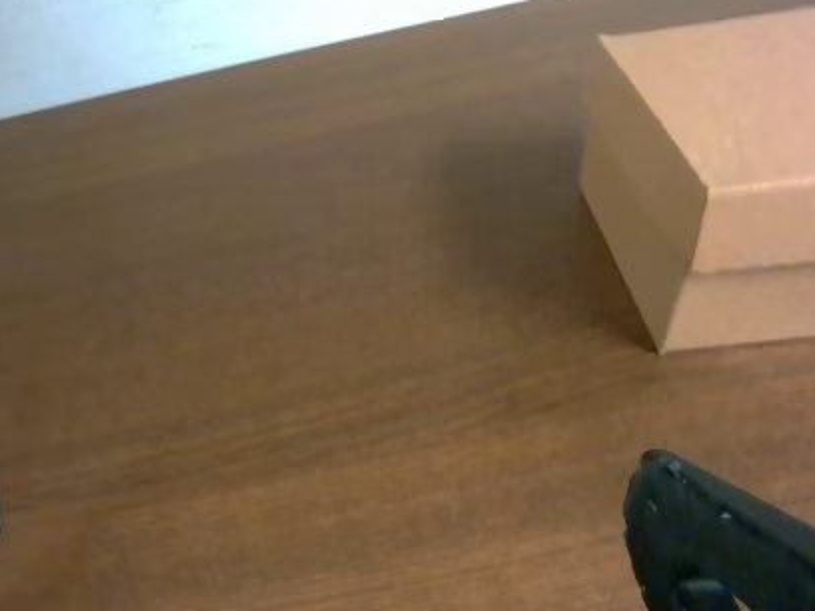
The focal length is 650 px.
does the gripper need to shift left to line up with the cardboard seen at [770, 162]
1. No 2. Yes
=> 1. No
Given the gripper's current pointing direction, how far ahead of the fingertips is the cardboard seen at [770, 162]?
1. 0.167m 2. 0.240m 3. 0.116m 4. 0.080m
=> 1. 0.167m
